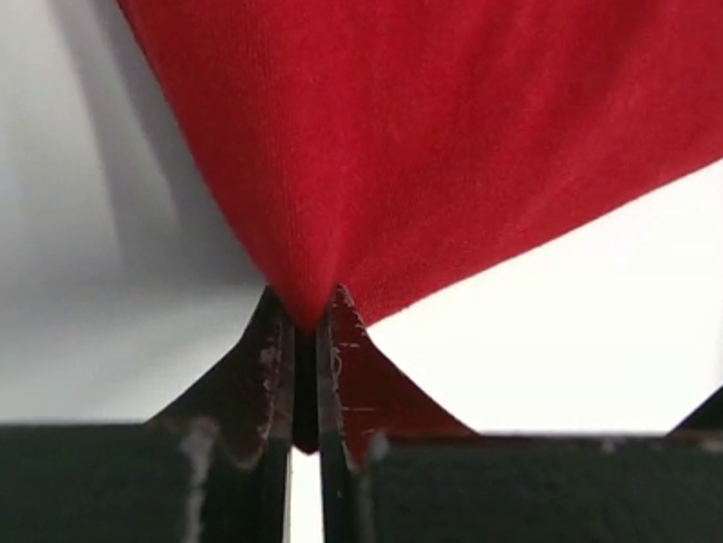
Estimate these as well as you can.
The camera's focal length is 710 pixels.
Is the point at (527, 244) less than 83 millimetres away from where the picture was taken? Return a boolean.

false

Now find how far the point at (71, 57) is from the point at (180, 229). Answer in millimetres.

approx. 39 millimetres

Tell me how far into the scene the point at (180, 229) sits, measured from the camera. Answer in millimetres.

approx. 138 millimetres

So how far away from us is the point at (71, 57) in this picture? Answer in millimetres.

approx. 113 millimetres

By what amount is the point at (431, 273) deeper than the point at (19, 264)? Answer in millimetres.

approx. 58 millimetres

